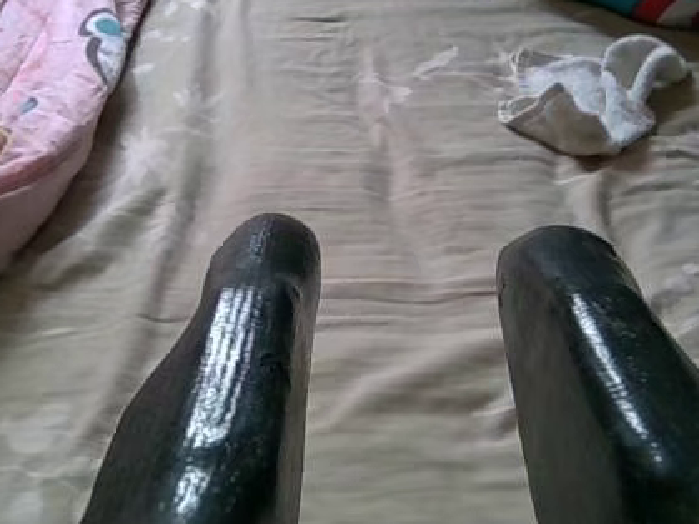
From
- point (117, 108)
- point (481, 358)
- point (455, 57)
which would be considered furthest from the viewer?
point (455, 57)

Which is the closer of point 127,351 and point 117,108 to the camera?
point 127,351

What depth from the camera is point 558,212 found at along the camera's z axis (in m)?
0.515

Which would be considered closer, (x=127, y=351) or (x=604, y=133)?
(x=127, y=351)

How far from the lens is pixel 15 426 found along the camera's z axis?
0.374 m

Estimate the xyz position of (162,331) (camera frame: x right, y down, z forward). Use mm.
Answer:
(-118, 43, 425)

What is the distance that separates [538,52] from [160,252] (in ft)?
1.475

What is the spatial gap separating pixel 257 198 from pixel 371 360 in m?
0.179

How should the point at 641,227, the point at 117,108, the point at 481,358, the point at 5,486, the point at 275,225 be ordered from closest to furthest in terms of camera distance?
the point at 275,225 → the point at 5,486 → the point at 481,358 → the point at 641,227 → the point at 117,108

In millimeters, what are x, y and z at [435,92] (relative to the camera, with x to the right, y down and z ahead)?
(82, -165, 640)

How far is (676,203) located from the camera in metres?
0.523

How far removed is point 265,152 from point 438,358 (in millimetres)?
255

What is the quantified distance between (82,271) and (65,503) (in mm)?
165

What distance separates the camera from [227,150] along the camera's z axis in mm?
571

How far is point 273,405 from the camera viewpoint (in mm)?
62

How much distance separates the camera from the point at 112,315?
43.2 centimetres

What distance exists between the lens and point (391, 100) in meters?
0.632

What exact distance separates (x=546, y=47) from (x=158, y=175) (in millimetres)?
426

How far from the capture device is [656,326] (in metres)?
0.072

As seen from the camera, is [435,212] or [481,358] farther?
[435,212]

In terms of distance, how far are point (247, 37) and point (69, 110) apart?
25.7 cm

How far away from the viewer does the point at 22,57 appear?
2.075 feet

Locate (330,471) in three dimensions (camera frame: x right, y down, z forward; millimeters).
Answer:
(-10, 109, 355)
